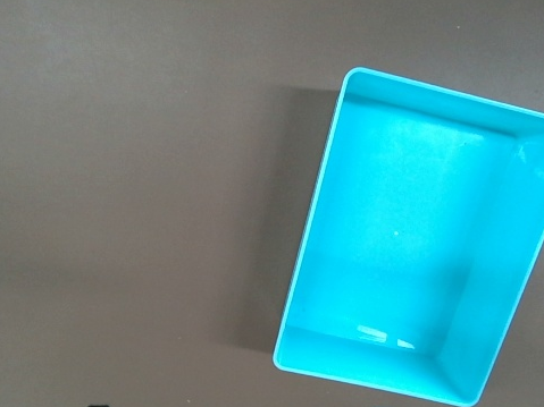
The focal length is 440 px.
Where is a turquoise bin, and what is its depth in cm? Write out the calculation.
Location: (441, 186)
Edge pixels: (309, 215), (530, 271)
Size in pixels = sqrt((530 - 309)^2 + (271 - 215)^2) = 228 px
True size ≈ 25.0 cm
Depth = focal length * true size / size in pixels = 440 * 25.0 / 228 = 48.2 cm
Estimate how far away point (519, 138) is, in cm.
51.2
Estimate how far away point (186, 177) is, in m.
0.54
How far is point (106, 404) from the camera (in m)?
0.62
